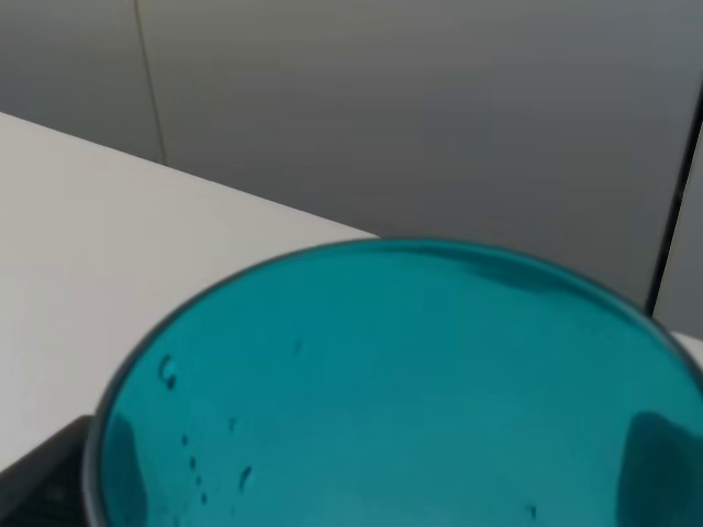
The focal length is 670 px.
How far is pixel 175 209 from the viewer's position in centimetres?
33.5

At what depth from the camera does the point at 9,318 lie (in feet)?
0.887

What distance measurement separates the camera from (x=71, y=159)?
1.257ft

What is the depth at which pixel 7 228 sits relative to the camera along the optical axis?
32.5 cm

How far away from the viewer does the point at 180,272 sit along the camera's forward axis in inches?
11.45

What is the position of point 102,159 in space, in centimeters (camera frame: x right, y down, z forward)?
(-14.2, -6.0, 38.2)

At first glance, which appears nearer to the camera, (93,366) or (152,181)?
(93,366)

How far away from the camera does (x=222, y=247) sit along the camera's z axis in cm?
30.6

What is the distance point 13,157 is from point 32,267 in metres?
0.120

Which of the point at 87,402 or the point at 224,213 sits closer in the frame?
the point at 87,402

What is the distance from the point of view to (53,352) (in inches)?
9.96

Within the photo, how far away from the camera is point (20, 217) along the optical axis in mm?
333

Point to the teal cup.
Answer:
[394,405]

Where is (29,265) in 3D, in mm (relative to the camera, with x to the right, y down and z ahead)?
(-144, 0, 300)

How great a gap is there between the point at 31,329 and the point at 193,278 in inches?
2.56

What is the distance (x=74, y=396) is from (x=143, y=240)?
9.7 centimetres

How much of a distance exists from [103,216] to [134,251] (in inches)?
1.55
